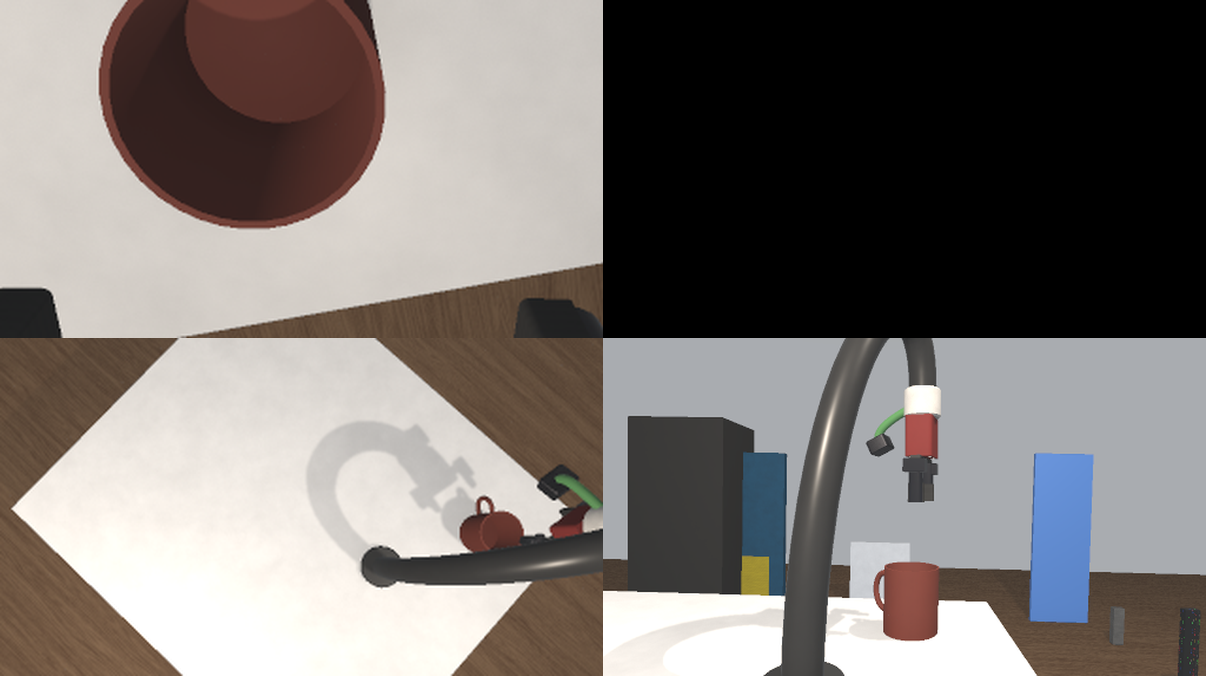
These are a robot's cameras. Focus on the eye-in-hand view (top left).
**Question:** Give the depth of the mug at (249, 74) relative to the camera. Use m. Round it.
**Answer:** 0.29

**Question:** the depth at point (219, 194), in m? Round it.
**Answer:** 0.22

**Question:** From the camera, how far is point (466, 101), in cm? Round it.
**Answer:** 29

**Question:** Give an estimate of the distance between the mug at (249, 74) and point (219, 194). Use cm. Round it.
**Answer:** 9

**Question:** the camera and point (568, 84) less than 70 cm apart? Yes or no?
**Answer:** yes

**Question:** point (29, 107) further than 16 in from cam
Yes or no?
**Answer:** no

